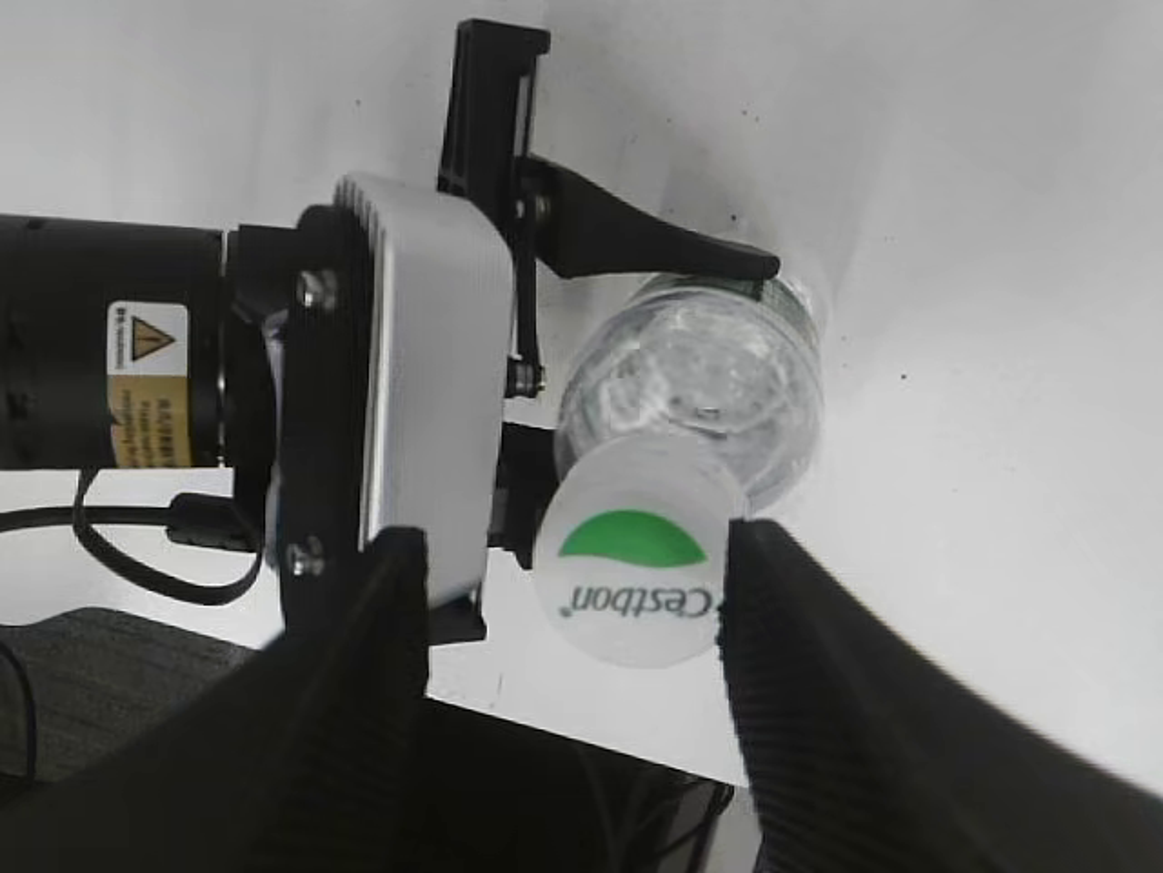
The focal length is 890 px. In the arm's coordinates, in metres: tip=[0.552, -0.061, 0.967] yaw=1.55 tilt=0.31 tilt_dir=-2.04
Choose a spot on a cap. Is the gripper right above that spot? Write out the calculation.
Cap: pixel (631, 570)
Going straight down, the gripper lands at: (597, 553)
Error right in the image ≈ 0.005 m
Error up in the image ≈ -0.002 m
Image right, in the arm's axes = (cos(yaw), sin(yaw)) = (cos(1.55), sin(1.55)) = (0.021, 1.000)
Image up, in the arm's axes = (-sin(yaw), cos(yaw)) = (-1.000, 0.021)
Move = error right · image right + error up · image up = 0.005 · (0.021, 1.000) + (-0.002) · (-1.000, 0.021) = (0.002, 0.005) m
Goal = tip + move = (0.552, -0.061) + (0.002, 0.005) = (0.554, -0.056) m
Distance to move = √(0.002² + 0.005²) = 0.005 m
Lined up (within 0.02 m)? 0.005 < 0.02, so yes
